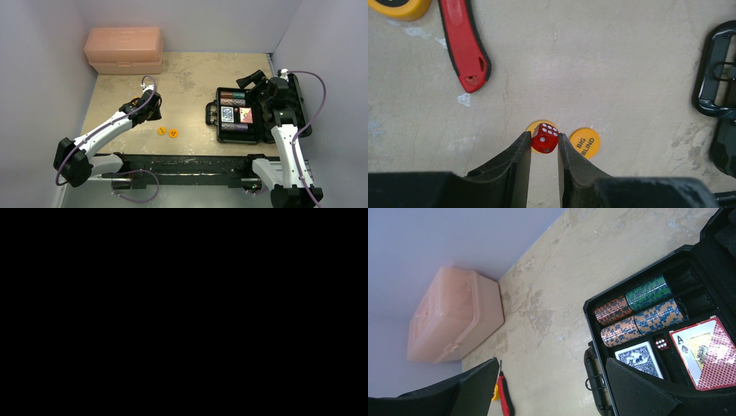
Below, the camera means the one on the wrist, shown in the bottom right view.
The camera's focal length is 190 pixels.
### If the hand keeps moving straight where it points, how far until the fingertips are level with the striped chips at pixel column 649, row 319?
About 13.7 cm, forward only.

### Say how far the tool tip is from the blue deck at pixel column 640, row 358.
That's about 24.0 cm.

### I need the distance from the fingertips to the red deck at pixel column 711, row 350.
Looks like 25.2 cm.

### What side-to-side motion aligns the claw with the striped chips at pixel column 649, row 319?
Probably 15.9 cm right.

